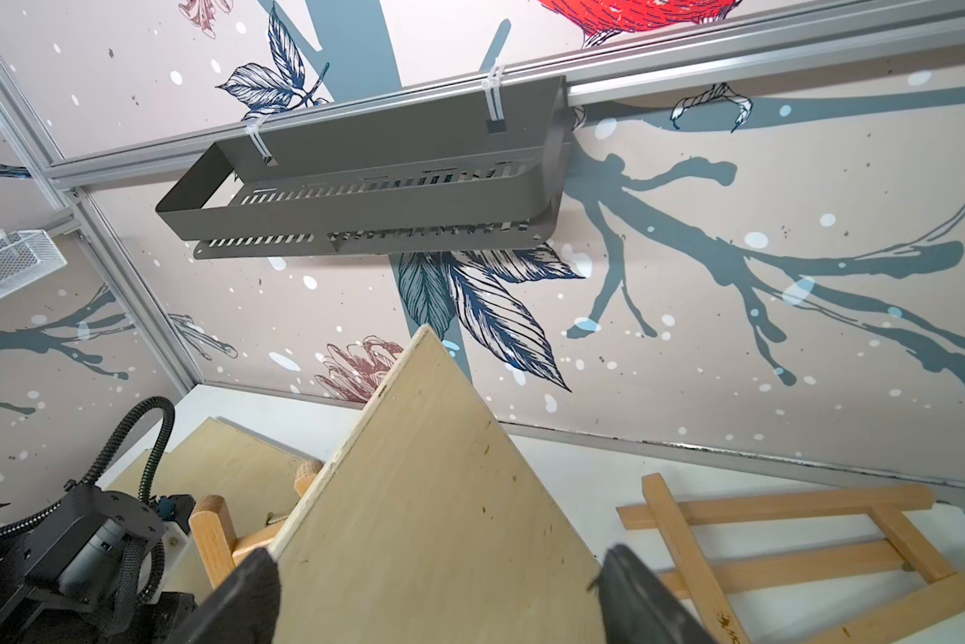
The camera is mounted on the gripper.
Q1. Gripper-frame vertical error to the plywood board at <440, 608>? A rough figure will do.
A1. 0.14 meters down

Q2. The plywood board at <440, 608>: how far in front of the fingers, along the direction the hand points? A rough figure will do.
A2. 0.08 meters

